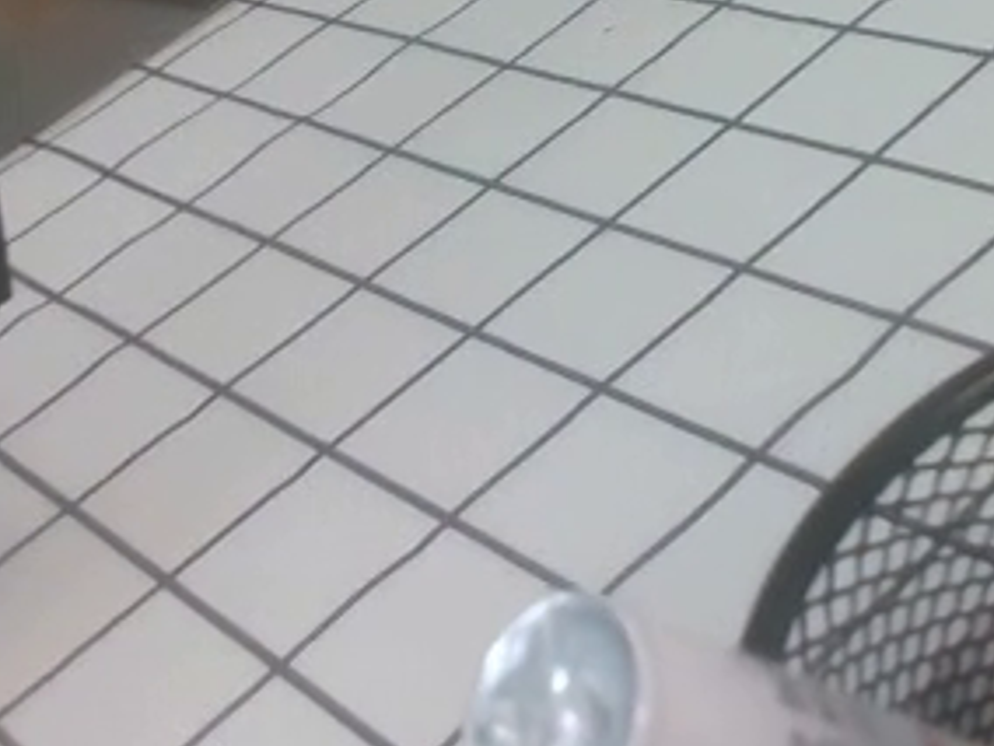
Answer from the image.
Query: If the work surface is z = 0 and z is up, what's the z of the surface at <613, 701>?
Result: about 13.7 cm
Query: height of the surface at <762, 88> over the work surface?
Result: about 0.0 cm
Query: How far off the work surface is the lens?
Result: about 22.3 cm
